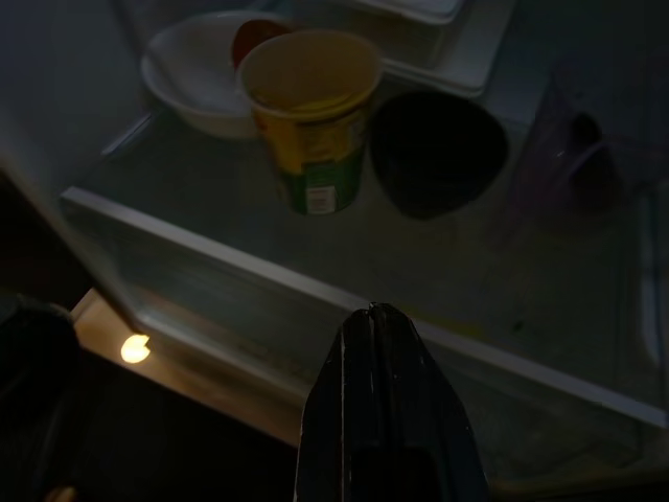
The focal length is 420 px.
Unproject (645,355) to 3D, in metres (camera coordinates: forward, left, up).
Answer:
(0.240, -0.178, -0.062)

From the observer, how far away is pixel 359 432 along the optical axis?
7.0 centimetres

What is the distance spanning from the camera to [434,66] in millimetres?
342

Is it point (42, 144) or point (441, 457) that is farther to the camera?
point (42, 144)

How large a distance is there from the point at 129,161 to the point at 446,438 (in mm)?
357

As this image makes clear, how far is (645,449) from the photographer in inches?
8.82

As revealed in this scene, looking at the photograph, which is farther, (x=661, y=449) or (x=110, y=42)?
(x=110, y=42)

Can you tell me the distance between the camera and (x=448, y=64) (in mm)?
342

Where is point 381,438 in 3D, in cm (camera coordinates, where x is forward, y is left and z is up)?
(6.9, -0.8, -3.2)

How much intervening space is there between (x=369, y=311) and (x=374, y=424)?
0.030 meters

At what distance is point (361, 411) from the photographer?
0.073m

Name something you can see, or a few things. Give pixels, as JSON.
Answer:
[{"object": "yellow cup", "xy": [310, 114]}]

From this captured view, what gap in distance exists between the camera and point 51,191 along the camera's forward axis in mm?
306

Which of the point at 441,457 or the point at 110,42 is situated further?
the point at 110,42

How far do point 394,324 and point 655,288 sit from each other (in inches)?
9.69

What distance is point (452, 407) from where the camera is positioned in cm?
7.4

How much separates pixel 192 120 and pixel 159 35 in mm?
82

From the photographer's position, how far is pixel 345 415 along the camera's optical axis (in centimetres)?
7.2
